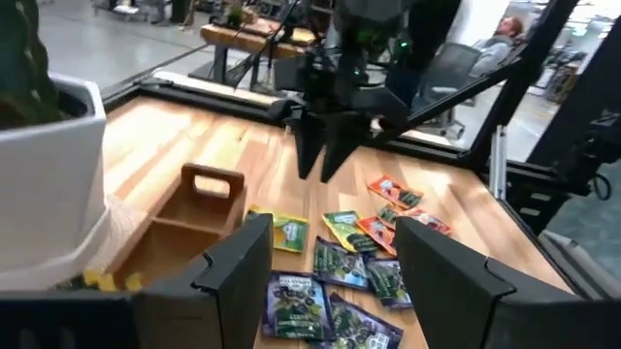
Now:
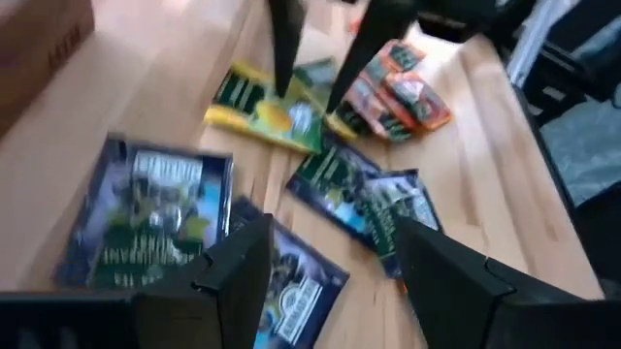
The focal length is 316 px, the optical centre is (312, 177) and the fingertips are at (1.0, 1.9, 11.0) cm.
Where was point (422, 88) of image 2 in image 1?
[426, 217]
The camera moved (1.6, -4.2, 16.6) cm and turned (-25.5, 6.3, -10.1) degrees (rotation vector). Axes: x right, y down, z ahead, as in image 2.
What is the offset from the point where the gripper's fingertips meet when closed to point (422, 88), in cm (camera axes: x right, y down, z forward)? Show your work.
Match in image 1: (426, 217)
Lens distortion: small
Without the rotation = (426, 217) rotated by (25.5, -6.3, 10.1) degrees = (394, 91)
Shift in x = 394 − 422 = -28 px
Pixels from centre = 394 − 312 = 82 px
Depth = (focal length × move right − pixels from centre × move ahead) ÷ shift = (316 × 1.6 − 82 × 16.6) ÷ (-28) = (505.6 − 1361.2) ÷ (-28) = -855.6 ÷ (-28) = 30.6 cm
Right of the camera = (x − centre x) × depth ÷ focal length = (422 − 312) × 30.6 ÷ 316 = 10.7 cm
Down from the camera = (y − centre y) × depth ÷ focal length = (88 − 177) × 30.6 ÷ 316 = -8.6 cm
From the fingertips = (right, down, depth) − fingertips = (10.7, -8.6, 30.6) − (1.0, 1.9, 11.0) = (9.7, -10.5, 19.6) cm
If I closed now, would that point be between the fingertips? no
